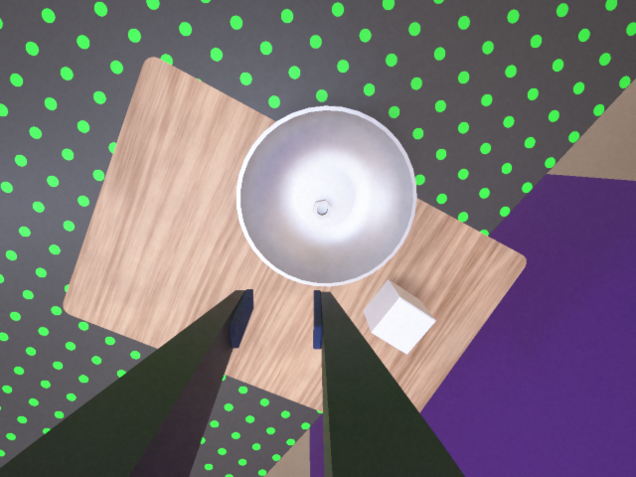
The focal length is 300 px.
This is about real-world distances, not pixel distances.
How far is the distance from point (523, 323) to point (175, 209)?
26.41 inches

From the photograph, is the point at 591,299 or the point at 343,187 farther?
the point at 591,299

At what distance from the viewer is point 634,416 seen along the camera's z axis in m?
0.401

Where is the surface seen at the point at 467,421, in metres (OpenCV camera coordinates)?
(0.289, 0.354, 0.583)

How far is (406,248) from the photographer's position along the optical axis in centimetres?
30.5

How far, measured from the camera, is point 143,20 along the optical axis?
9.61 inches

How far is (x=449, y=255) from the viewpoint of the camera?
0.309 meters

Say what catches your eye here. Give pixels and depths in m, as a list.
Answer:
- nut (322, 215): 0.281 m
- bowl (337, 175): 0.279 m
- cube (397, 317): 0.276 m

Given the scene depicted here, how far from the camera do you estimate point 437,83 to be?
0.871ft

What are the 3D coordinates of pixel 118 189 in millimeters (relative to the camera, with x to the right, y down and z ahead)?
(-183, -45, 278)

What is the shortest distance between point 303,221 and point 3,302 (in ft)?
1.026

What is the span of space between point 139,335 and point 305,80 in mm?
303

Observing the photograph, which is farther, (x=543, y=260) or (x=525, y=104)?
(x=543, y=260)

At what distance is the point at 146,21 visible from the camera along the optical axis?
9.62 inches

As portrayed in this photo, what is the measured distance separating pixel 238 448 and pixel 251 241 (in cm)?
27.8

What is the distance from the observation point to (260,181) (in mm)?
264

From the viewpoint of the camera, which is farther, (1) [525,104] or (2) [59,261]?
(2) [59,261]

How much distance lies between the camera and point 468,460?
53.9cm
